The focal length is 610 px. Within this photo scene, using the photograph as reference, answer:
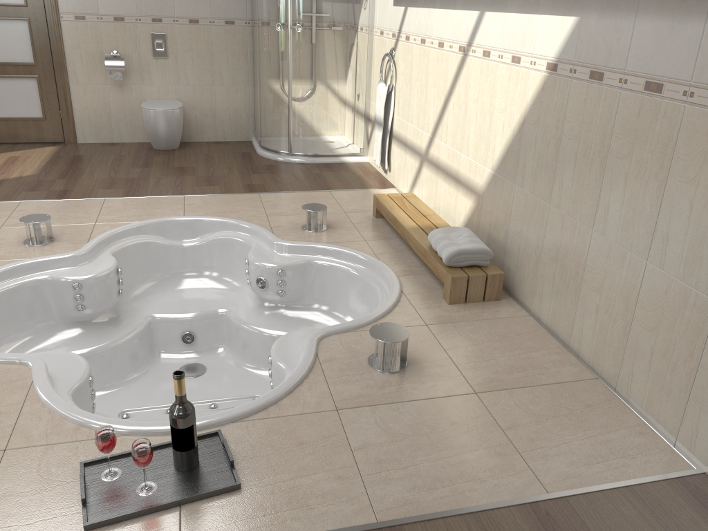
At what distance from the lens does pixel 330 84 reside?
4.90 metres

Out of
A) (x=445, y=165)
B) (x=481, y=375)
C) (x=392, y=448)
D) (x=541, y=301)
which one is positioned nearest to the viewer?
(x=392, y=448)

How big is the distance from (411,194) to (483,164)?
82 cm

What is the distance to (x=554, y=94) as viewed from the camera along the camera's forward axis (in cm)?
246

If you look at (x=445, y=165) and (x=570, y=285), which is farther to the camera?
(x=445, y=165)

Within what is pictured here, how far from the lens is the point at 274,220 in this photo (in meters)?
3.75

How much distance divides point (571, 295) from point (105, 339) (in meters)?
2.27

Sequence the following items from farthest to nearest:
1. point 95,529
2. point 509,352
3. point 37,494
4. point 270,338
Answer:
point 270,338
point 509,352
point 37,494
point 95,529

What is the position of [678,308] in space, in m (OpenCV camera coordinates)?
(1.00, 0.13, 1.89)

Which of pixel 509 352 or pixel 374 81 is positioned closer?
pixel 509 352

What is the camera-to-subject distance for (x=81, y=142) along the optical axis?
5.43 metres

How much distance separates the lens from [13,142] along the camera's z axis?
5.35 m

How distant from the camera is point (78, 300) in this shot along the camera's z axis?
3046 mm

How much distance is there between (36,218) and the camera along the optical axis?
10.6ft

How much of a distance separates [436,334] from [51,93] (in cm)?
435

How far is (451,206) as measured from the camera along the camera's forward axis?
3539 mm

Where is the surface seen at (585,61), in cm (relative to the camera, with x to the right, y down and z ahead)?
(85, -75, 225)

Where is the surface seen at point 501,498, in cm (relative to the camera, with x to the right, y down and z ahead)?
(41, 65, 170)

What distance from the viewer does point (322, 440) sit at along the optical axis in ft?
6.21

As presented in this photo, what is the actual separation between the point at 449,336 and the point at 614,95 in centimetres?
109

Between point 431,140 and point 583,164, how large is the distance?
5.14 feet

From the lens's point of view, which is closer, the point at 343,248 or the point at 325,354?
the point at 325,354

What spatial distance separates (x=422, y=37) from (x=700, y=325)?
264cm
